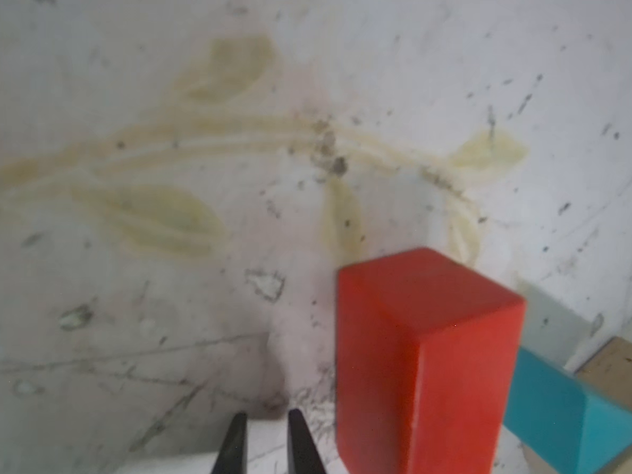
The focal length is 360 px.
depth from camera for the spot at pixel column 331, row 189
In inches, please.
Around 3.4 inches
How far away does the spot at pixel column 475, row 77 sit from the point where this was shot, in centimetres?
Around 9.5 centimetres
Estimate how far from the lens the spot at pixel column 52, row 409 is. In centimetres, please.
Around 7.0 centimetres
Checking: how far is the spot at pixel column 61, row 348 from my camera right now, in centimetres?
Around 6.7 centimetres
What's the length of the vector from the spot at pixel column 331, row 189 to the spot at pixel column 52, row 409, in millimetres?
Around 76 millimetres
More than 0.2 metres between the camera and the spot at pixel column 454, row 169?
No
